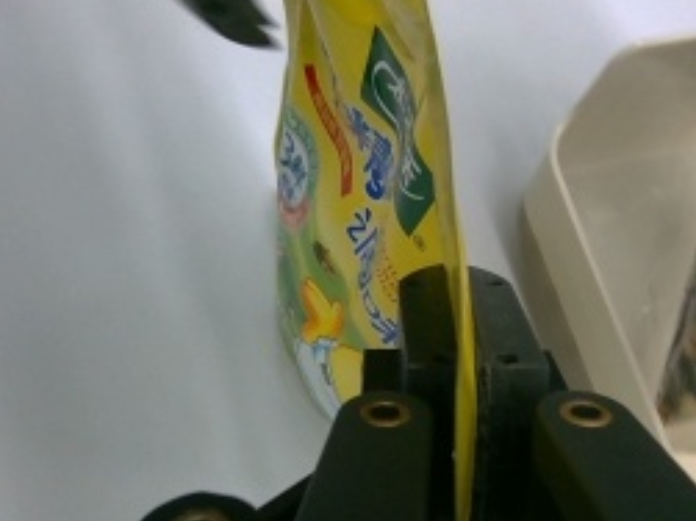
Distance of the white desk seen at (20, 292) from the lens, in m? 0.249
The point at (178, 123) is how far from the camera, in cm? 28.2
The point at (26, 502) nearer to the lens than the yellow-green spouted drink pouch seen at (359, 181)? No.
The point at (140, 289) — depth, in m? 0.254
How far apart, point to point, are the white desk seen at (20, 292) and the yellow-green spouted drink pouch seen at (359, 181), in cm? 17.4
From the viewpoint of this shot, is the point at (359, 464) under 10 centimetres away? Yes.
